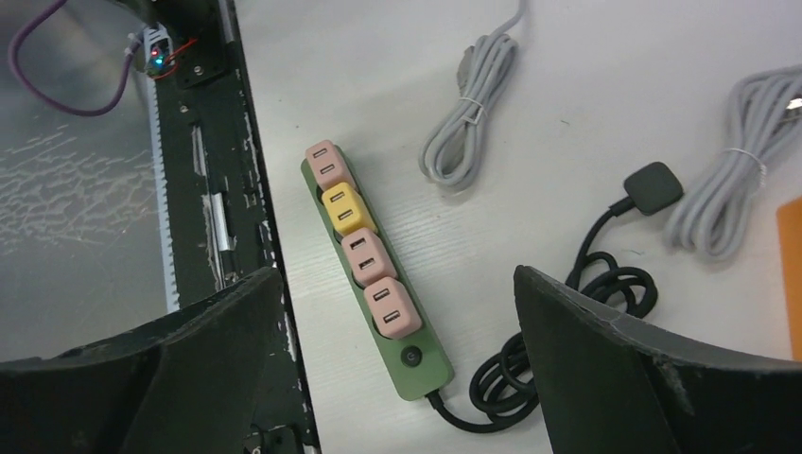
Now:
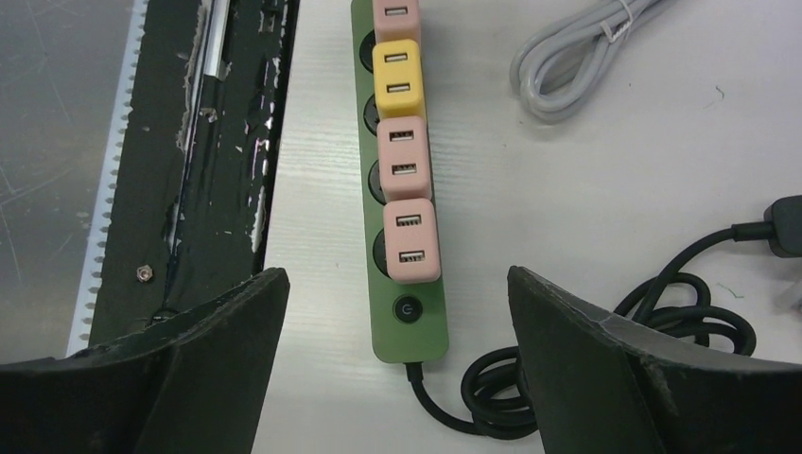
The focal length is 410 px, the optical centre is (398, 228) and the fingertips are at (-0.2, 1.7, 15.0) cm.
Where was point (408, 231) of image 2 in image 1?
[384, 301]
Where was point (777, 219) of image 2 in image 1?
[631, 193]
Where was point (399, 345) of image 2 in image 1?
[415, 384]
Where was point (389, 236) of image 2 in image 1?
[373, 310]
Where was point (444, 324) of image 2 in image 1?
[443, 358]
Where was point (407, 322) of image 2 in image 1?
[414, 365]
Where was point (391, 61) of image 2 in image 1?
[335, 200]
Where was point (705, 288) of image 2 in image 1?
[610, 258]
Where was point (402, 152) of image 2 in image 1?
[362, 253]
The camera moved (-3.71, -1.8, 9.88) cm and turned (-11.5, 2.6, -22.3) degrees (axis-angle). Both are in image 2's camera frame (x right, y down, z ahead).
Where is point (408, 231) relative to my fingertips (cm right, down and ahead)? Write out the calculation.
Same point in image 1: (384, 301)
Lens distortion: small
With the camera's turn undone = (384, 301) rotated by (11.5, -2.6, 22.3) degrees = (355, 206)
Disparity in x = 355 - 408 = -53 px
Pixels from centre = 355 - 398 = -43 px
Depth = (focal length × move right - pixels from centre × move ahead) / disparity = (410 × (-3.71) - (-43) × 9.88) / (-53) = (-1521.1 - (-424.84)) / (-53) = -1096.26 / (-53) = 20.7 cm
Right of the camera = (x - centre x) × depth / focal length = (408 - 398) × 20.7 / 410 = 0.5 cm
Down from the camera = (y - centre y) × depth / focal length = (231 - 228) × 20.7 / 410 = 0.2 cm
From the fingertips = (right, down, depth) - fingertips = (0.5, 0.2, 20.7) - (-0.2, 1.7, 15.0) = (0.7, -1.5, 5.7) cm
Between the fingers? no
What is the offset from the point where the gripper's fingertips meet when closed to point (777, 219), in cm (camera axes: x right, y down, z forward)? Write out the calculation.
Same point in image 1: (631, 193)
Lens distortion: small
With the camera's turn undone = (631, 193) rotated by (11.5, -2.6, 22.3) degrees = (622, 200)
Disparity in x = 622 - 777 = -155 px
Pixels from centre = 622 - 398 = 224 px
Depth = (focal length × move right - pixels from centre × move ahead) / disparity = (410 × (-3.71) - 224 × 9.88) / (-155) = (-1521.1 - 2213.12) / (-155) = -3734.22 / (-155) = 24.1 cm
Right of the camera ≈ 22.5 cm
Down from the camera ≈ -0.5 cm
From the fingertips = (right, down, depth) - fingertips = (22.5, -0.5, 24.1) - (-0.2, 1.7, 15.0) = (22.7, -2.2, 9.1) cm
Between the fingers? no
